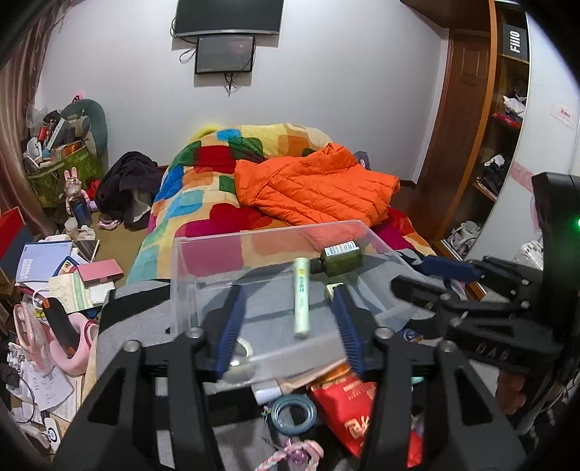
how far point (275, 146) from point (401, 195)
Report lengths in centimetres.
About 187.5 cm.
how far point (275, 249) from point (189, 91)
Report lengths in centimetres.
About 156.9 cm.
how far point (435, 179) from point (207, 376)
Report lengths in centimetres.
About 251.4 cm.
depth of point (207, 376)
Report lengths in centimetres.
About 6.7 cm.
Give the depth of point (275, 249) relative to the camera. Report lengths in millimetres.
About 291 mm.
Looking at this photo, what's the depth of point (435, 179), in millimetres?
About 1937 mm.
